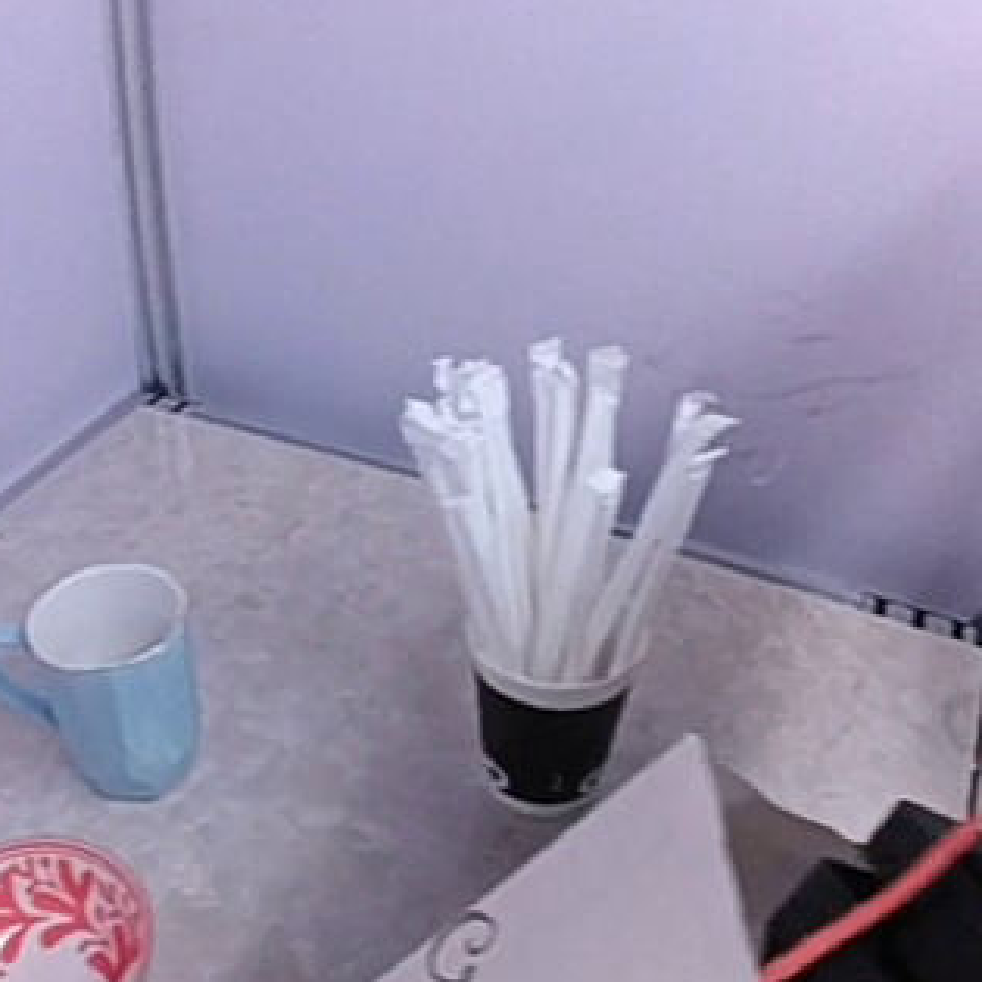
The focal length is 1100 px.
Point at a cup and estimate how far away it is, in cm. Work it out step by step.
Location: (104, 637)
Endpoints: (43, 594), (198, 748)
Size in pixels = √((198 - 43)² + (748 - 594)²) = 218 px
Real size ≈ 11.6 cm
Distance from the camera = focal length × real size / size in pixels = 1100 × 11.6 / 218 = 58.5 cm
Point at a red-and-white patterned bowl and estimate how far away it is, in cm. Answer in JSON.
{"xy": [29, 949], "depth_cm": 48.5}
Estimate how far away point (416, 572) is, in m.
0.744
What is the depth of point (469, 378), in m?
0.480
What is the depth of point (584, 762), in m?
0.561
